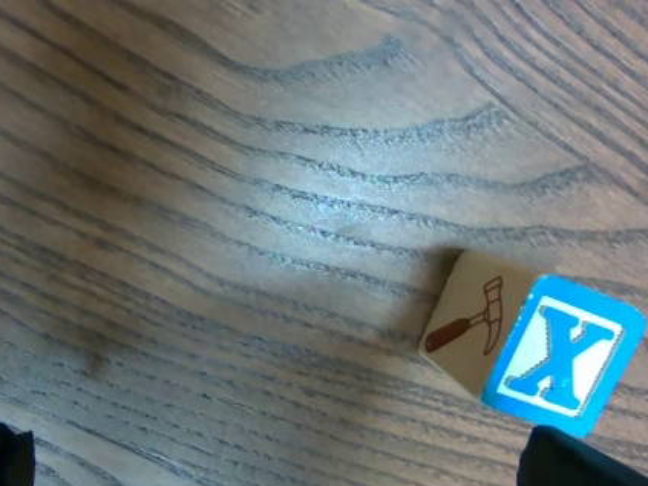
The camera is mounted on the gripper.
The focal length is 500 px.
In the gripper's own frame, what's the up/down move from the current aim to the hammer (cm)? Up by 1.6 cm
Quick one: depth of the hammer (cm)? 11.1 cm
Is the hammer sitting left or right of the fingertips? Right
